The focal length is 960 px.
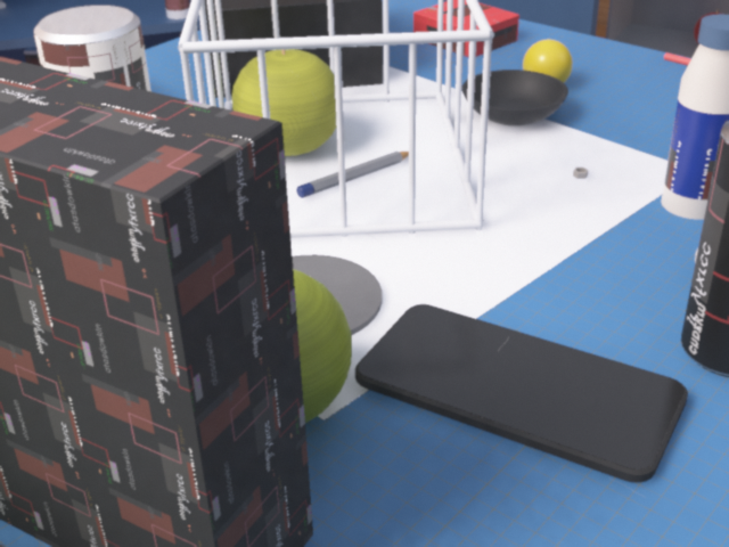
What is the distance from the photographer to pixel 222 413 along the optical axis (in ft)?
1.09

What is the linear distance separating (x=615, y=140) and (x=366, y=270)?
27.1 centimetres

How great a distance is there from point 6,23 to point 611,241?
1.47 meters

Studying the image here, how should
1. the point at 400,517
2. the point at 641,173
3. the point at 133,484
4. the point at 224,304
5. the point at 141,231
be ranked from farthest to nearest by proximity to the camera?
the point at 641,173 → the point at 400,517 → the point at 133,484 → the point at 224,304 → the point at 141,231

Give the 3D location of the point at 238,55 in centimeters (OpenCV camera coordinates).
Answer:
(-10.8, -18.7, 82.4)

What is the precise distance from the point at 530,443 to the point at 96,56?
406 millimetres

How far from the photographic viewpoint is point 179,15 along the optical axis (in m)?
1.76

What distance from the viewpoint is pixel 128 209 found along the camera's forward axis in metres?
0.28

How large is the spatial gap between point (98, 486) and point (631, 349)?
0.986 feet

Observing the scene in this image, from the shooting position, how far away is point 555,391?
19.33 inches

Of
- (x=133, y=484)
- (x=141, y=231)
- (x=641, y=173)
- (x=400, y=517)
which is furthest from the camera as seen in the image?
(x=641, y=173)

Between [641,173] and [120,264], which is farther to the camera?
[641,173]

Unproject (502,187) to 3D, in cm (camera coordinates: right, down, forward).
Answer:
(10.0, -6.2, 69.3)

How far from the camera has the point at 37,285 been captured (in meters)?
0.33

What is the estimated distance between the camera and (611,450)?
0.45m

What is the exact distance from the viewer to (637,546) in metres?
0.42

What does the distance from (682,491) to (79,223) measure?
0.985 ft

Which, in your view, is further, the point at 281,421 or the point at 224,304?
the point at 281,421

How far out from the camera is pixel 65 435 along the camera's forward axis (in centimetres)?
36.8

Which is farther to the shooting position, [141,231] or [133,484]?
[133,484]

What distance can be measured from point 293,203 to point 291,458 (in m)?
0.32

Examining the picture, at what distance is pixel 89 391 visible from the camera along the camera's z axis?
34.3 centimetres

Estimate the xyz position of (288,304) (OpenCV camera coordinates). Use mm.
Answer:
(-28, 12, 353)
